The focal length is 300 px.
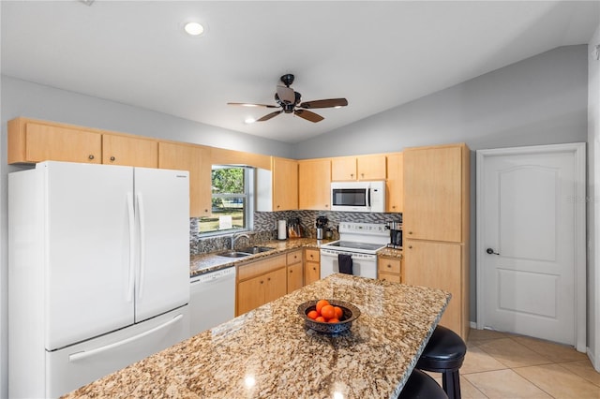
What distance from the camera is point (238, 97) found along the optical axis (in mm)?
3139

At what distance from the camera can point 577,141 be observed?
10.1 feet

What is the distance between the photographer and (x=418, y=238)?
134 inches

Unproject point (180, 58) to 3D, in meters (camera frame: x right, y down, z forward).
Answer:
(-0.93, -1.10, 2.32)

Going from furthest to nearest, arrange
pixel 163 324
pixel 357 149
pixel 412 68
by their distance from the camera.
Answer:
1. pixel 357 149
2. pixel 412 68
3. pixel 163 324

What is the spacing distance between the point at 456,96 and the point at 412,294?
113 inches

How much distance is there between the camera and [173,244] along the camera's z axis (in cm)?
241

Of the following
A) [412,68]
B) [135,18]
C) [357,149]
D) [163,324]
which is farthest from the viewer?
[357,149]

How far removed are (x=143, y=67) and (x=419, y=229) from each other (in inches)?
123

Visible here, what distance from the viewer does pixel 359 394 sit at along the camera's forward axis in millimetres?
981

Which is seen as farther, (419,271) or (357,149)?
(357,149)

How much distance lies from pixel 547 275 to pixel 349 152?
2.83 m

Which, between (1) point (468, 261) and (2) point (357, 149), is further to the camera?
(2) point (357, 149)

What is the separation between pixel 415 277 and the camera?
3.41m

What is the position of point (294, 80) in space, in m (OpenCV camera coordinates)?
(-0.05, -1.20, 2.99)

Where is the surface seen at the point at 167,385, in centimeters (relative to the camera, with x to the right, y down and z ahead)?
(-46, 65, 104)

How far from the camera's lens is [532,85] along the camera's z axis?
10.8ft

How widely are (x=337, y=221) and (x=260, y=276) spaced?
1.69m

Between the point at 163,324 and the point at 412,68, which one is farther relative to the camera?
the point at 412,68

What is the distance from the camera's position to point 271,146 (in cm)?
474

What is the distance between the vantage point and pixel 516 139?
3396 mm

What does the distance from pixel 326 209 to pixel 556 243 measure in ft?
8.86

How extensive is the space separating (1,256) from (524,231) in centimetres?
491
